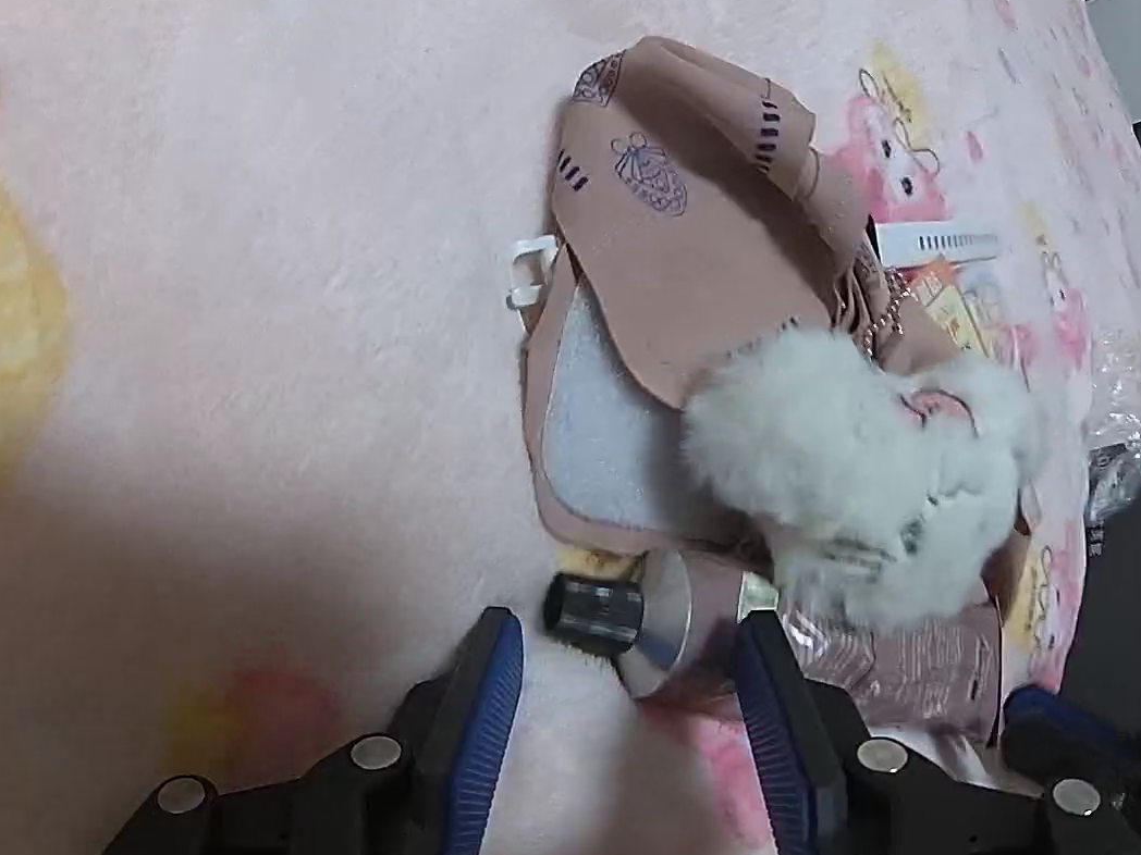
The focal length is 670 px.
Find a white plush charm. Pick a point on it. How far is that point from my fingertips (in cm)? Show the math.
Where the fingertips would meet: pixel (619, 634), depth ≈ 13.1 cm
White plush charm: pixel (876, 482), depth ≈ 11.7 cm
Forward = object depth - fingertip depth = 11.7 - 13.1 = -1.4 cm
Right of the fingertips ≈ 4.7 cm
Down from the fingertips ≈ -3.1 cm
Distance = sqrt(forward^2 + right^2 + down^2) = sqrt((-1.4)^2 + 4.7^2 + (-3.1)^2) = 5.8 cm
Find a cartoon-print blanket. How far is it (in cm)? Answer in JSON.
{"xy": [163, 79], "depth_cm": 6.7}
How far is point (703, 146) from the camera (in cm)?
12.8
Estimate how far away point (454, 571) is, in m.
0.098
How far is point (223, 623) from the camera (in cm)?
7.7
